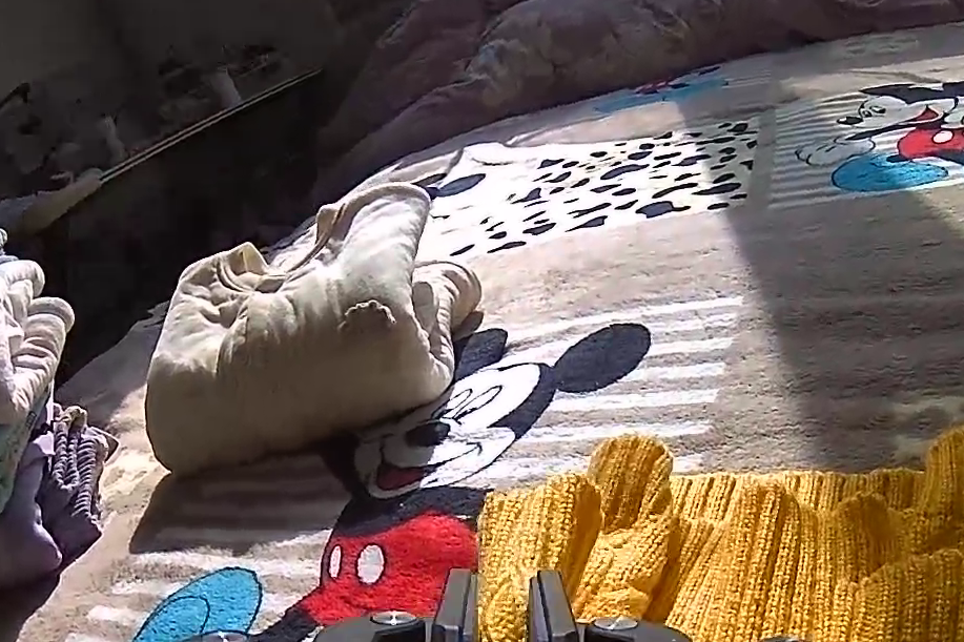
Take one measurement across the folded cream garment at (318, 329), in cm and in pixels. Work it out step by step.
Physical span: about 23.1 cm
Endpoints: (145, 413), (457, 263)
Apparent span = sqrt((457 - 145)^2 + (413 - 263)^2) = 346 px
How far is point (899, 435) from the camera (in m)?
0.28
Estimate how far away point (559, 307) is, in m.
0.50
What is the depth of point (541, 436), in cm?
37.4
